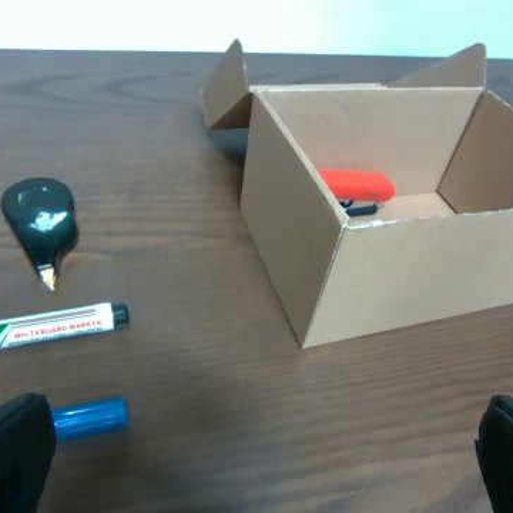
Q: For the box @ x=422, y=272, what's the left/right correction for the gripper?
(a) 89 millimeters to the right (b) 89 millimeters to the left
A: (a) 89 millimeters to the right
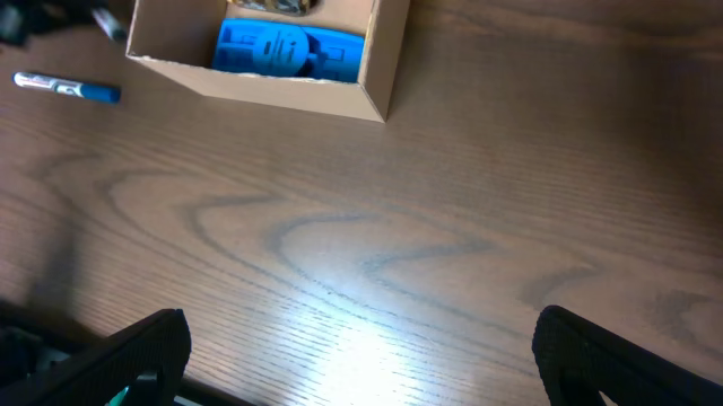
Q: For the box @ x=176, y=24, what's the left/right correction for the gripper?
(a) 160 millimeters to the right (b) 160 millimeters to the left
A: (b) 160 millimeters to the left
